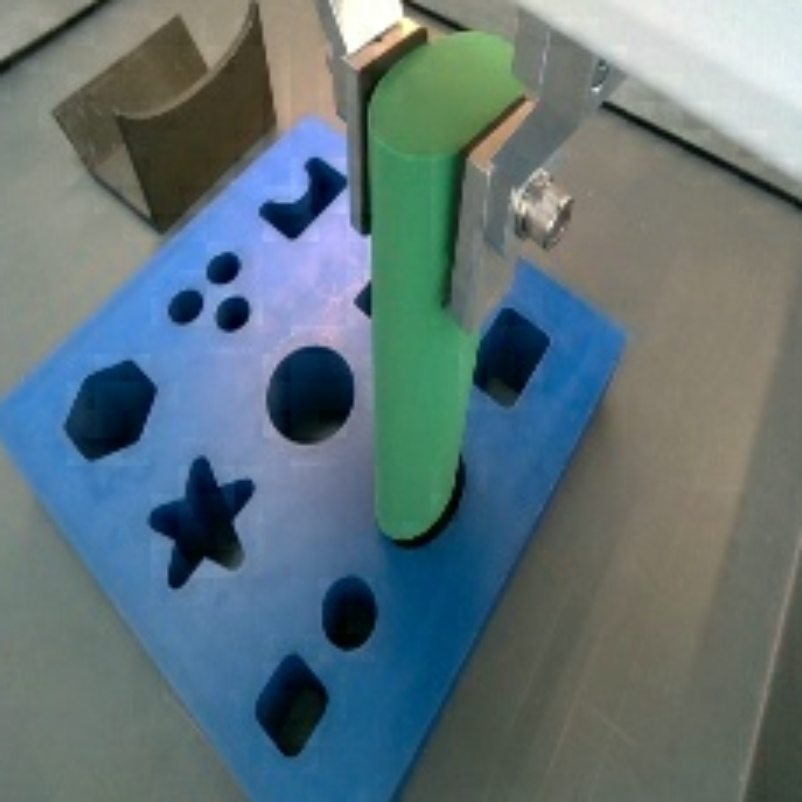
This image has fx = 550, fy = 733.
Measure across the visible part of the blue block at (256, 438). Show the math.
Physical span: about 22.9 cm
Edges: (88, 324), (494, 600)
Span in pixels = sqrt((494 - 88)^2 + (600 - 324)^2) = 491 px
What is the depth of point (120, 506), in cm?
24.3
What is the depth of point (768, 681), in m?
0.25
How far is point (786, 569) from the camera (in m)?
0.28
